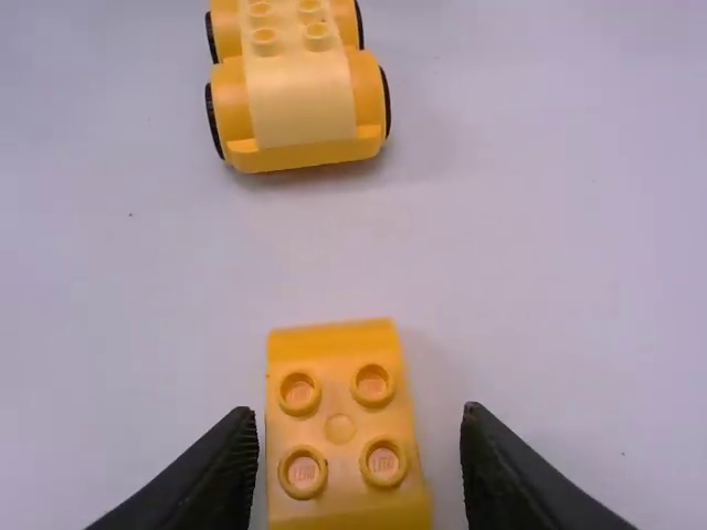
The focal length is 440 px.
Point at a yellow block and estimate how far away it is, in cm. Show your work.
Location: (345, 469)
Endpoints: (266, 428), (413, 424)
Span in the image = sqrt((413 - 266)^2 + (428 - 424)^2) = 147 px
Real span ≈ 3.1 cm
Depth = focal length * real span / span in the image = 440 * 3.1 / 147 = 9.3 cm
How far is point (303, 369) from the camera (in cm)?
9.5
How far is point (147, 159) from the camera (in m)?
0.17
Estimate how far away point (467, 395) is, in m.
0.12
